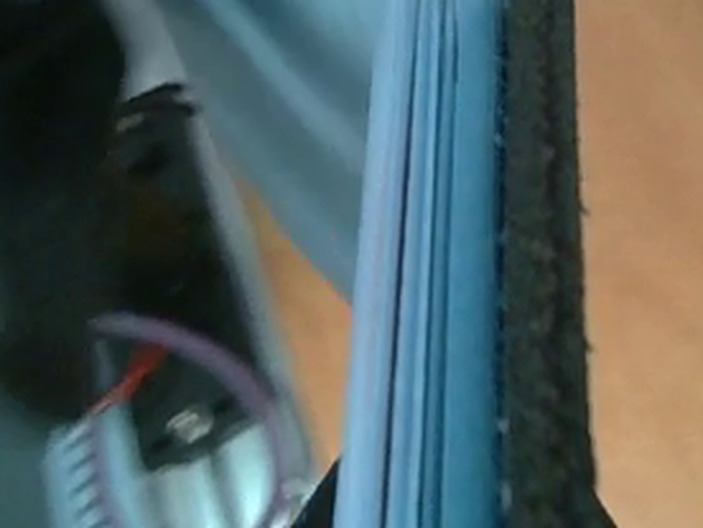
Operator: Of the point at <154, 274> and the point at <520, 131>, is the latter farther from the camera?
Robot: nope
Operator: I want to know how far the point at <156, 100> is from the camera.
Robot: 53.8 centimetres
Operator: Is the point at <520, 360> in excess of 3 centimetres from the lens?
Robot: yep
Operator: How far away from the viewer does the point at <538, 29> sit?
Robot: 7.2 centimetres
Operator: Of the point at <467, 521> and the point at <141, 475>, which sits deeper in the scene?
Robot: the point at <141, 475>
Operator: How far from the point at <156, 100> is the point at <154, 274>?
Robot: 11.3 centimetres
